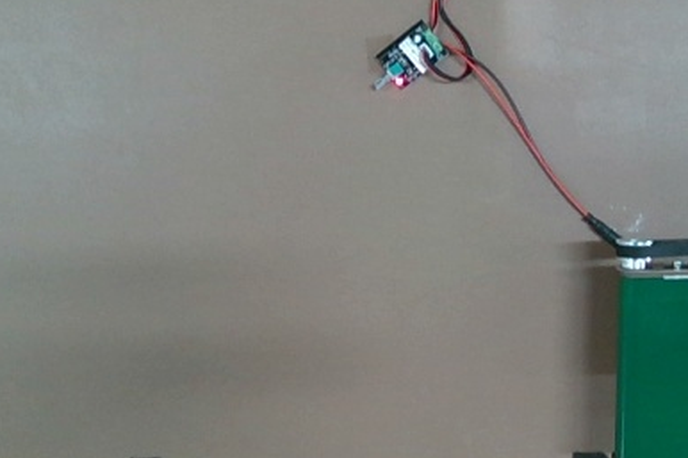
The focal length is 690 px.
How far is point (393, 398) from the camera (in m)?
0.61
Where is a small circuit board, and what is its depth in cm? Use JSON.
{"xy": [407, 59], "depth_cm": 56.8}
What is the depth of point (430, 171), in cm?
58.8
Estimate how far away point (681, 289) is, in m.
0.53
